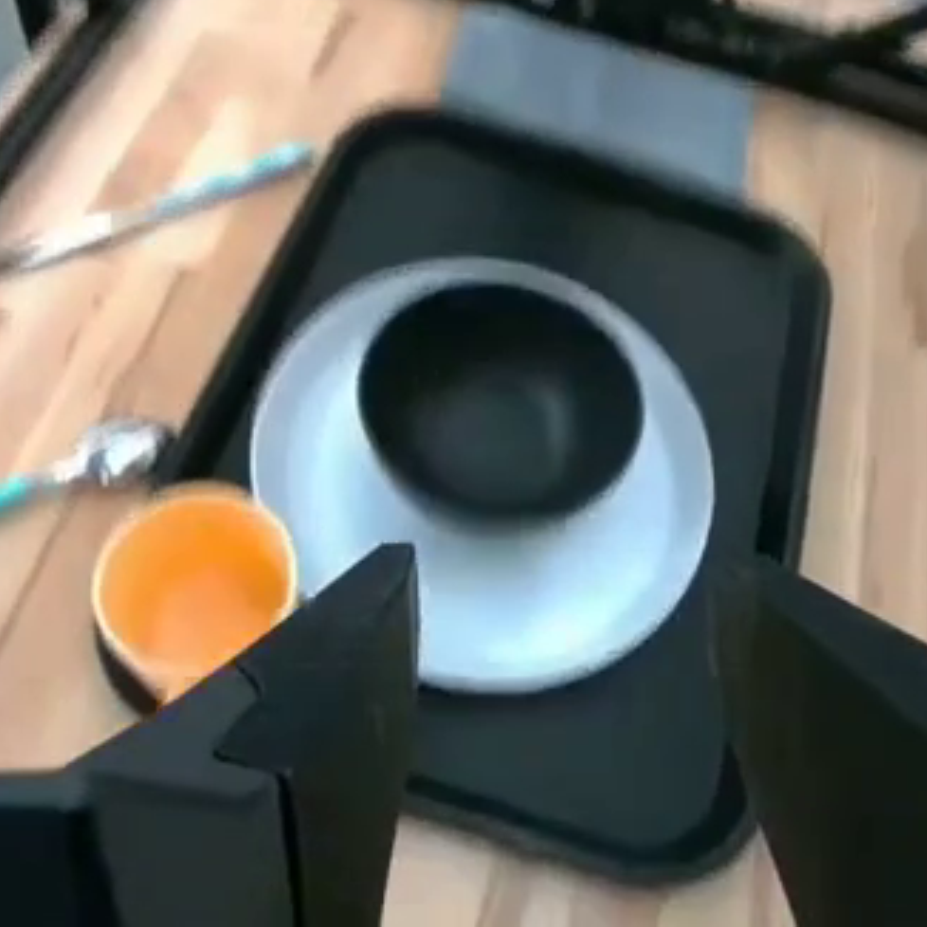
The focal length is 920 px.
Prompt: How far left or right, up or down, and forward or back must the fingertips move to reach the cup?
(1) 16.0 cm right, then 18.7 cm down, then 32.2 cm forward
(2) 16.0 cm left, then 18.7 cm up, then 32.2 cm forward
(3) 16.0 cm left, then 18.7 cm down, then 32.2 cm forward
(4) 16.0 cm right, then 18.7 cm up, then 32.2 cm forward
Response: 3

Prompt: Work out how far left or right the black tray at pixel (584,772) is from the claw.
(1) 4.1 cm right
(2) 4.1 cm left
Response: 1

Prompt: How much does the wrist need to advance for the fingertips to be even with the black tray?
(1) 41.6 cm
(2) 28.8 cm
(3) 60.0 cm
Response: 2

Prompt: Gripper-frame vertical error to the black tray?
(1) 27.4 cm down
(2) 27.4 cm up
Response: 1

